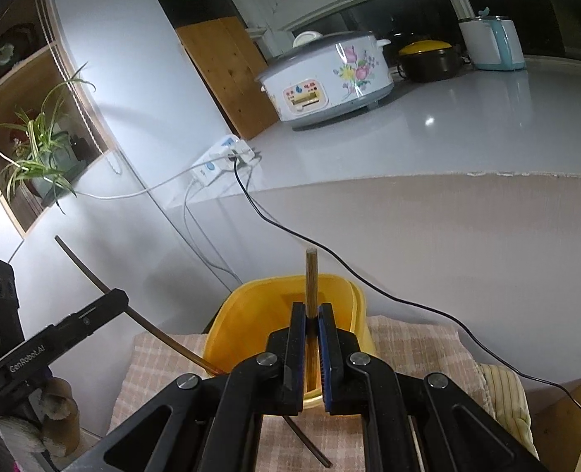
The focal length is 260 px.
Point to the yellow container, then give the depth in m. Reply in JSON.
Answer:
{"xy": [222, 327], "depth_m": 0.235}

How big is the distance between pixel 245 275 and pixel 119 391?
0.48 m

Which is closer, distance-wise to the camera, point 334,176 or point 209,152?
point 334,176

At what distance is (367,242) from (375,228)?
0.03 metres

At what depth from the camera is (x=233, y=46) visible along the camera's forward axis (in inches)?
25.55

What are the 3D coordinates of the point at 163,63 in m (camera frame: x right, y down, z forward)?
(-0.350, -0.462, 0.504)

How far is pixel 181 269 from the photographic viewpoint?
61.7 cm

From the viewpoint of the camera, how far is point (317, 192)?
26.9 cm

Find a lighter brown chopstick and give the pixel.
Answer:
(312,281)

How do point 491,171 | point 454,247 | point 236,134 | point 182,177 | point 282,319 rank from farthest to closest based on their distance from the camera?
1. point 236,134
2. point 182,177
3. point 282,319
4. point 454,247
5. point 491,171

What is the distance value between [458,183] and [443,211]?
1.28 inches

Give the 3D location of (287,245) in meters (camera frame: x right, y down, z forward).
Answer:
(-0.004, 0.015, 0.380)

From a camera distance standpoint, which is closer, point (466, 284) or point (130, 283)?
point (466, 284)

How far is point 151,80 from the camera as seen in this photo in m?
0.49

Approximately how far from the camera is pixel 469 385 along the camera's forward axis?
180 mm

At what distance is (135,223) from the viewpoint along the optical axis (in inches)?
20.42

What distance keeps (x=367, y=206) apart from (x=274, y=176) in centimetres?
14.6

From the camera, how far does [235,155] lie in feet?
1.46

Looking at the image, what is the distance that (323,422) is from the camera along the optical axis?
0.759 ft
